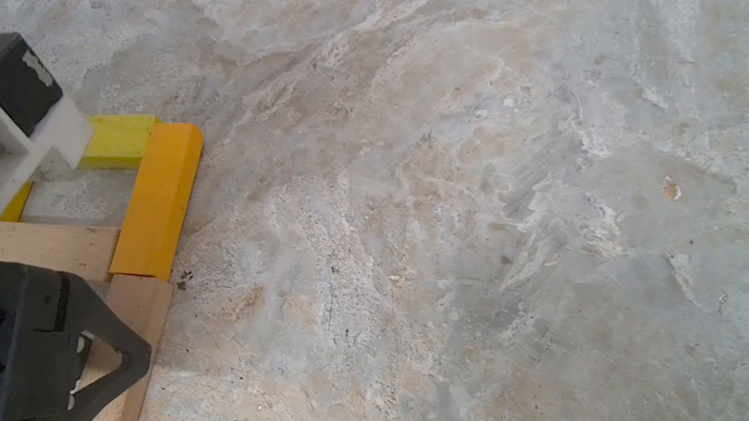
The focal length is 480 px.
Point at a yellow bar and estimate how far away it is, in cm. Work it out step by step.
Position in the image: (115, 148)
Edges: (118, 115), (118, 168)
Span in pixels = 168 - 115 = 53 px
Physical span: about 3.4 cm
Distance from the camera = focal length * physical span / span in pixels = 480 * 3.4 / 53 = 30.8 cm
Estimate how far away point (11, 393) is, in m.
0.162
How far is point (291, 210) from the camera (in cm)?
28.0
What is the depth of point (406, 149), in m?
0.277
